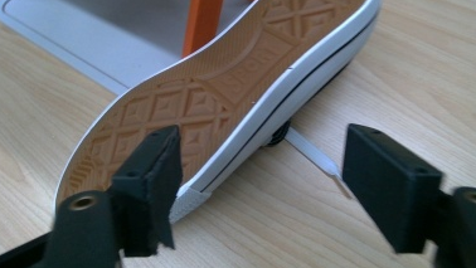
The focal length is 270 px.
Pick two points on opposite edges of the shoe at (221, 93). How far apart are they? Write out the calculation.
Actual size ≈ 7.1 cm
Endpoints: (188, 58), (266, 140)
Size in pixels = sqrt((266 - 188)^2 + (140 - 58)^2) = 113 px
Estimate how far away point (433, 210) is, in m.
0.069
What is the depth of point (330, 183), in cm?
19.6
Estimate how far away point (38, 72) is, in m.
0.257
